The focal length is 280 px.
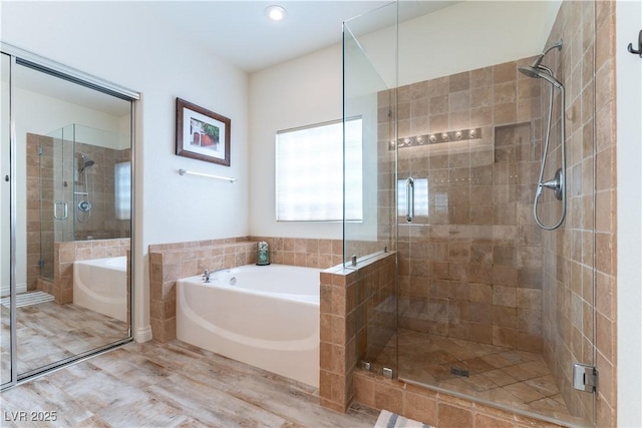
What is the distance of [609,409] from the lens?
40.1 inches

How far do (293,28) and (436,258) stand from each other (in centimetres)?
238

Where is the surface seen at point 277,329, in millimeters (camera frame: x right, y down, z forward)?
(-277, 733, 1771)

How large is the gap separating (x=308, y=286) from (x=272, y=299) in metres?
0.82

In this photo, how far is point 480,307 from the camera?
217 centimetres

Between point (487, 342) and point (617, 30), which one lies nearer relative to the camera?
point (617, 30)

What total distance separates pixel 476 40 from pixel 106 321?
368cm

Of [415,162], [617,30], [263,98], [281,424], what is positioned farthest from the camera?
[263,98]

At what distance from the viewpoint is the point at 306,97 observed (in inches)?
115

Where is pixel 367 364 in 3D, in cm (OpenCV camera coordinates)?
(26, 85, 157)

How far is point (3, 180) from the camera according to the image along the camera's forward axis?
1.63 metres

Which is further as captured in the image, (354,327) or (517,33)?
(517,33)

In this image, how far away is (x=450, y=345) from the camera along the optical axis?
2.07m

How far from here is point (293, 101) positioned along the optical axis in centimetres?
300

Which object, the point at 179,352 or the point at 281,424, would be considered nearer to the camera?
the point at 281,424

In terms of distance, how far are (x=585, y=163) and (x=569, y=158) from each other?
0.25m

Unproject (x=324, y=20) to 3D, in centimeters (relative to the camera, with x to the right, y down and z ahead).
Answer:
(3, -168, 241)

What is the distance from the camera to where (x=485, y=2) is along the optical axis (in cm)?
219

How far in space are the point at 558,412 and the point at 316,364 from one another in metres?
1.16

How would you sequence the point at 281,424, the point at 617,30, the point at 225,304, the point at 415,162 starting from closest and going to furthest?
the point at 617,30 → the point at 281,424 → the point at 225,304 → the point at 415,162

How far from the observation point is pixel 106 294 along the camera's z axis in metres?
2.22

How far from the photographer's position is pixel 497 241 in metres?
2.13

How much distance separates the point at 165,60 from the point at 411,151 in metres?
2.27
